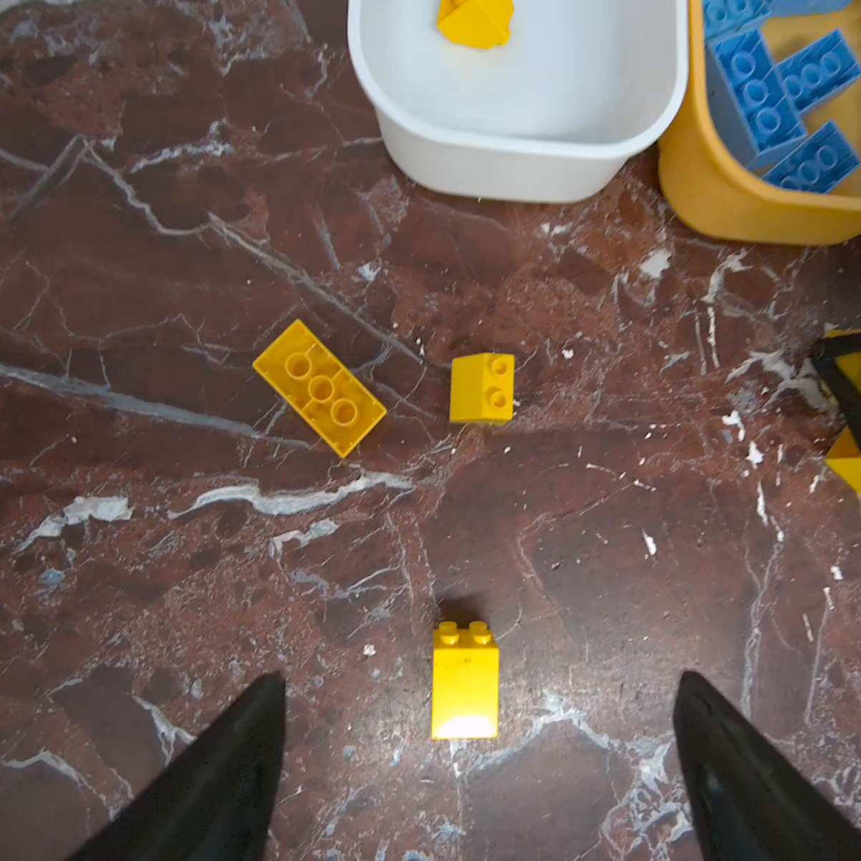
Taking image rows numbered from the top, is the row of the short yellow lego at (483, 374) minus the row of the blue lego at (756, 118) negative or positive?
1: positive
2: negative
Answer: 1
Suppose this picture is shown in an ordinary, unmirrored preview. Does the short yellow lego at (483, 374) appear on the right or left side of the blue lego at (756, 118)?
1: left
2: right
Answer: 1
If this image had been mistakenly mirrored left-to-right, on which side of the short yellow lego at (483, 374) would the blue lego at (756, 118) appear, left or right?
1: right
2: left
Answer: 2
